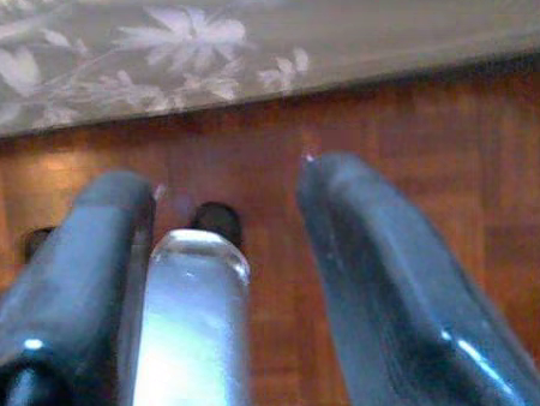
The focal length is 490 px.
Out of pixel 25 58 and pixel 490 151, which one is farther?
pixel 490 151

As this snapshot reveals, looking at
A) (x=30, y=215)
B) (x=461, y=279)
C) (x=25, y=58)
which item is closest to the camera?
(x=461, y=279)

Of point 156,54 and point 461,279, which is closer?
point 461,279

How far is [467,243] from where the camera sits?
27.41 inches

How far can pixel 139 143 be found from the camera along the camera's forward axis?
0.65m

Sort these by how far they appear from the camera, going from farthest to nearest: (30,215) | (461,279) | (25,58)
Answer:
1. (30,215)
2. (25,58)
3. (461,279)

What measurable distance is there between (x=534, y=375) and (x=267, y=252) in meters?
0.62

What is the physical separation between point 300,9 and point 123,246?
0.914 ft

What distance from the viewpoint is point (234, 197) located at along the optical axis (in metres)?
0.67

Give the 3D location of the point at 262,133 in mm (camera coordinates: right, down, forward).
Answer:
(-11, -92, 654)

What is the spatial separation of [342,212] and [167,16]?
25.1cm

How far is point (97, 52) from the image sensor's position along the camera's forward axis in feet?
1.03

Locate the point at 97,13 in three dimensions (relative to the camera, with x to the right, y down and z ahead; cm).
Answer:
(-9.9, -10.9, 27.2)

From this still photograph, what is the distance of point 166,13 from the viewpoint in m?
0.29

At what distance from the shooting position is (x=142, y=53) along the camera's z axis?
1.081 ft

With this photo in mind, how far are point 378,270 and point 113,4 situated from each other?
0.26 meters

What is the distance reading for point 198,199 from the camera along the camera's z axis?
2.167ft

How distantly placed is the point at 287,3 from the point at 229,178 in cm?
38.2

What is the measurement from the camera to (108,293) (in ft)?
0.19

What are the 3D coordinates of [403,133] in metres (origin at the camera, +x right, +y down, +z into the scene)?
(0.180, -0.093, 0.673)

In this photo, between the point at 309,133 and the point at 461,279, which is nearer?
the point at 461,279

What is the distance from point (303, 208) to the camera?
0.323ft

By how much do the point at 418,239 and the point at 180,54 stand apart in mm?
309
